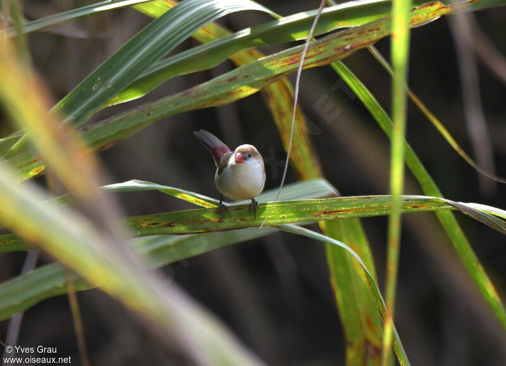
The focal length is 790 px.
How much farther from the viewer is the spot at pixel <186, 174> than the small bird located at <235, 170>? 23 centimetres.
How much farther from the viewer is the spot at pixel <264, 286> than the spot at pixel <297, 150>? 37 centimetres.
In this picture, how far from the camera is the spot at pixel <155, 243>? 53 centimetres.
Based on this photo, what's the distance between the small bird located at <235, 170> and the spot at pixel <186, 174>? 24 centimetres.
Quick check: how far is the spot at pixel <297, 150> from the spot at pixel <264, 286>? 40 centimetres.
